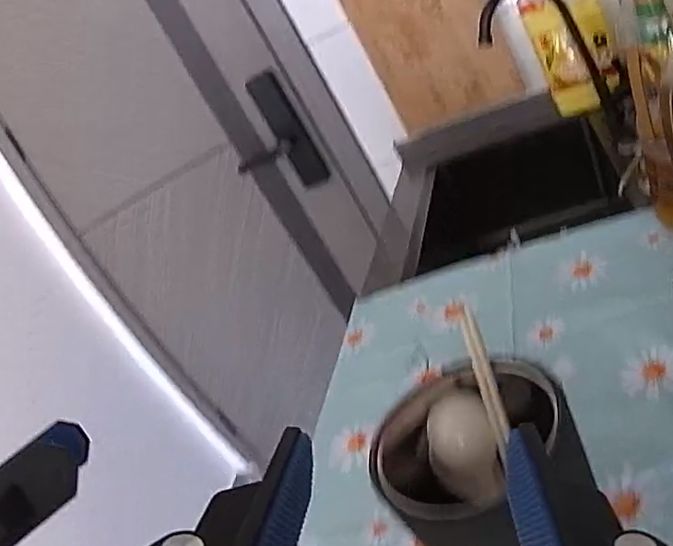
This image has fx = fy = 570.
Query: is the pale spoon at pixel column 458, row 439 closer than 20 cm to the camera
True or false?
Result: False.
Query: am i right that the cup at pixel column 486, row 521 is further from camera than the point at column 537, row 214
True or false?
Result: False.
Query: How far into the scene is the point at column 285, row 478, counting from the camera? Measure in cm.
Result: Its depth is about 10.1 cm.
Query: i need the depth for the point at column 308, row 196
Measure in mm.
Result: Roughly 1290 mm from the viewpoint.
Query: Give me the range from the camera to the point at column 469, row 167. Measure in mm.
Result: That's 1046 mm.
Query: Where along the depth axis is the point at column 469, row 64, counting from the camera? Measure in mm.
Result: The point at column 469, row 64 sits about 1001 mm away.
